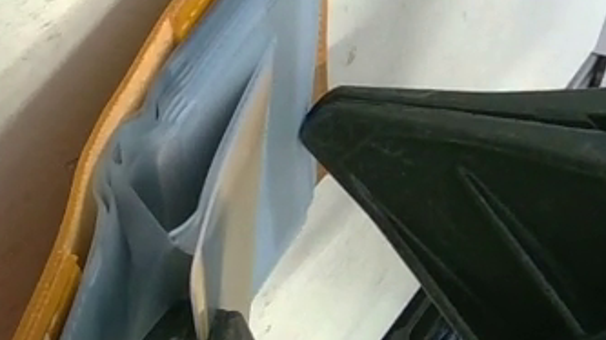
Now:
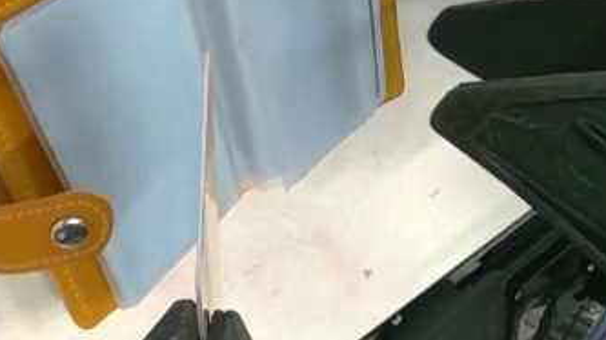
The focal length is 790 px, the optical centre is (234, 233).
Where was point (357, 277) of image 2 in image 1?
out of view
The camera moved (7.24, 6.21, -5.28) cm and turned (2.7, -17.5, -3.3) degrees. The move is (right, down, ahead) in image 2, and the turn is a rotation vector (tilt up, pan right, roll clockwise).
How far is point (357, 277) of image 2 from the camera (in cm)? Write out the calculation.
In image 1: out of view, so can't triangulate
Estimated depth ≈ 35.7 cm
